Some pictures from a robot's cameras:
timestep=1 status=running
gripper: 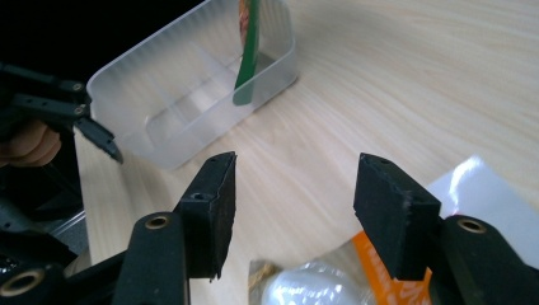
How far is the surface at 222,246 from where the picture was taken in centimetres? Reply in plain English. About 7.7 cm from the camera.
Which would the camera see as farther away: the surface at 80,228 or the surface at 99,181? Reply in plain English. The surface at 80,228, I'd say.
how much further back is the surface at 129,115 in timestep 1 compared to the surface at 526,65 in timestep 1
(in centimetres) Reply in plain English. Something like 10.6 cm.
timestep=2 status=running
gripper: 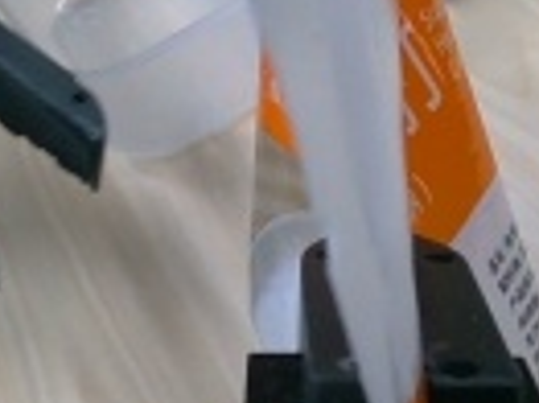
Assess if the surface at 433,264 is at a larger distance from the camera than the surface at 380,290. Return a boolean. True
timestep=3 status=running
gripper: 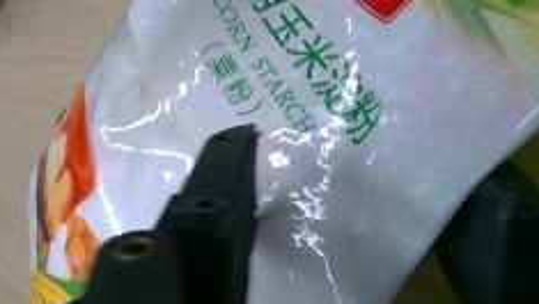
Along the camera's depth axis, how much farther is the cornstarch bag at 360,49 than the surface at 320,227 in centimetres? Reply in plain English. About 2.7 cm.
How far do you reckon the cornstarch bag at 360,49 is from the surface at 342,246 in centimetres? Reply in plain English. 5.1 cm or so.
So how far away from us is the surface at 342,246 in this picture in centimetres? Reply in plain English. Estimated at 9.1 cm.
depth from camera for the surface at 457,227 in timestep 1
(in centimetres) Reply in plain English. 6.5 cm from the camera.
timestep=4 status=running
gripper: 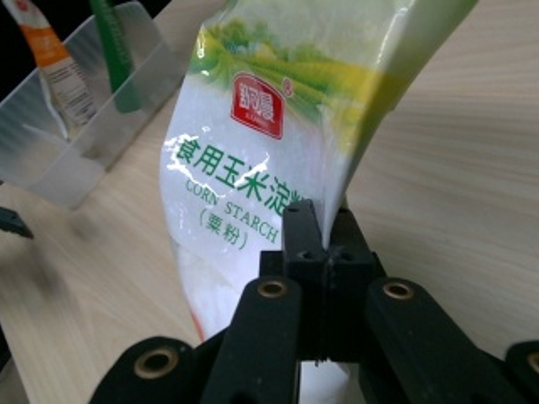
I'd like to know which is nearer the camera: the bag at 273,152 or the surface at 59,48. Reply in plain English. Looks like the bag at 273,152.
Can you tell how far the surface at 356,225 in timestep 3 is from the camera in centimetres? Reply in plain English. 9.1 cm from the camera.
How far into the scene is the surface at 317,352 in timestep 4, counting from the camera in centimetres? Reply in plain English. About 8.1 cm.
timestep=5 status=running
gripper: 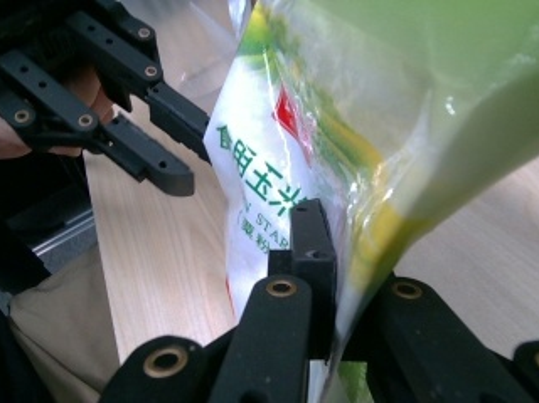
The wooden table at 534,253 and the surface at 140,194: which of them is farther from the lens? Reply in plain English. The surface at 140,194 is further.
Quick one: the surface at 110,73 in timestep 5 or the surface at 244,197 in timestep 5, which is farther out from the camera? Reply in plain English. The farther one is the surface at 110,73 in timestep 5.
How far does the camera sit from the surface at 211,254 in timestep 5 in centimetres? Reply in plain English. That's 24.5 cm.
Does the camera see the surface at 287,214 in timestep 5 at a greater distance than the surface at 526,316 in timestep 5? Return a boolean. False
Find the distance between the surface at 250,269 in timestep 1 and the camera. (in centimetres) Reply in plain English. Around 24.2 cm.
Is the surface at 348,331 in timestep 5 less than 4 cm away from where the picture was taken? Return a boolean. False
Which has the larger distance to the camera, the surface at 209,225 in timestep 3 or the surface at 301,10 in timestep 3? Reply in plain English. That's the surface at 301,10 in timestep 3.
